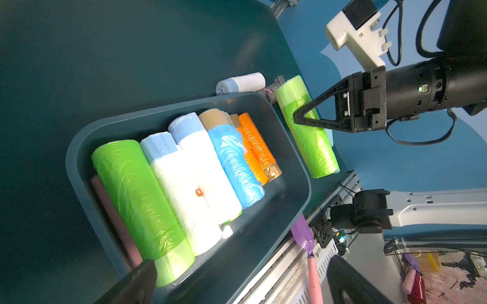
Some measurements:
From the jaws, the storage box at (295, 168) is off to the right as seen in the photo.
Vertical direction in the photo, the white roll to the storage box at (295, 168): down.
